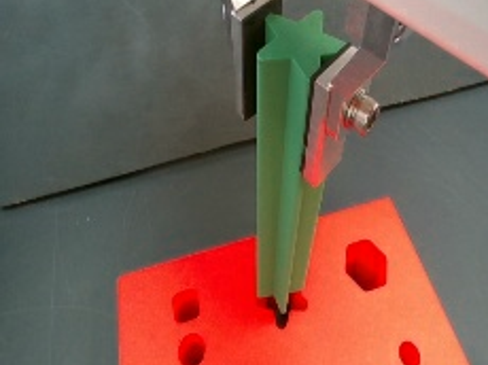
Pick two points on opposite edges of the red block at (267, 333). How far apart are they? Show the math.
True size ≈ 23.5 cm
Edges: (119, 333), (452, 333)
Apparent size = 452 − 119 = 333 px
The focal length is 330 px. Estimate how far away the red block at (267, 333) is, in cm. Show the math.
Depth = focal length × true size ÷ apparent size = 330 × 23.5 ÷ 333 = 23.3 cm
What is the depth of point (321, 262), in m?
0.260
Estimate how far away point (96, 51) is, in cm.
31.9
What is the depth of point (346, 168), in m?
0.371
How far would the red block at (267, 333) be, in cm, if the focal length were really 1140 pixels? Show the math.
Depth = focal length × true size ÷ apparent size = 1140 × 23.5 ÷ 333 = 80.5 cm
